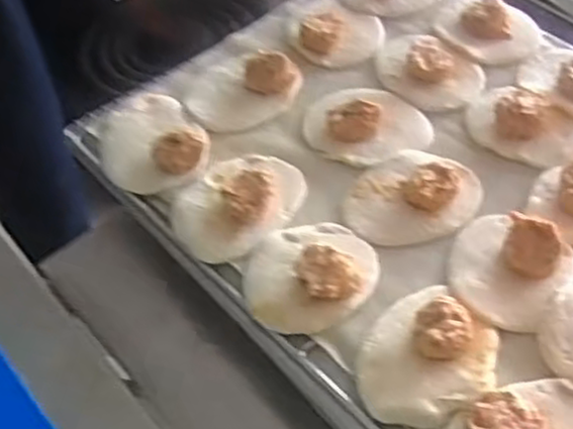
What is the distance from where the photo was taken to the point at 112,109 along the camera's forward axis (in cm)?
68.5

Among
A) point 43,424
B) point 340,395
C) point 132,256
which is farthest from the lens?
point 132,256

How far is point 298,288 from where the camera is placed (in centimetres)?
52.2

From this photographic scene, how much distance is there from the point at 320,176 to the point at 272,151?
0.159 feet

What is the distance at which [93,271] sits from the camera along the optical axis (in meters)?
0.689

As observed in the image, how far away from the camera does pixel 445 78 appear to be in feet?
2.136

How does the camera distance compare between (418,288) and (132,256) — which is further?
(132,256)

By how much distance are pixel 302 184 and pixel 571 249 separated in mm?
215

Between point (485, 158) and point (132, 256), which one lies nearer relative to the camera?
point (485, 158)

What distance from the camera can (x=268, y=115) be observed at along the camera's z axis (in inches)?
26.05

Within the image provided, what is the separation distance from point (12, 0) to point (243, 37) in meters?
0.496

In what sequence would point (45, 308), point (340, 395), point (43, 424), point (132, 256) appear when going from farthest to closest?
1. point (132, 256)
2. point (45, 308)
3. point (43, 424)
4. point (340, 395)

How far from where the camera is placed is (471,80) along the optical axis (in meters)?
0.660

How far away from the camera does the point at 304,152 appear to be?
0.630m

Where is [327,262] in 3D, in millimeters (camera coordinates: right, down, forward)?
(30, 34, 526)

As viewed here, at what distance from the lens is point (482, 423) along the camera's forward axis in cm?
44.3

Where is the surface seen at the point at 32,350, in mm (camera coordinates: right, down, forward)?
(-186, 99, 582)

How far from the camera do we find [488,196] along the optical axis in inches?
22.84

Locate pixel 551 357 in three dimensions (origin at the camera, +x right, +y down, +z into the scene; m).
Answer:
(0.176, 0.095, 0.484)

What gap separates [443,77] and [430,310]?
25.1cm

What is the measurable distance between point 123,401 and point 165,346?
61 mm

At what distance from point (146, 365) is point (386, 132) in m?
0.268
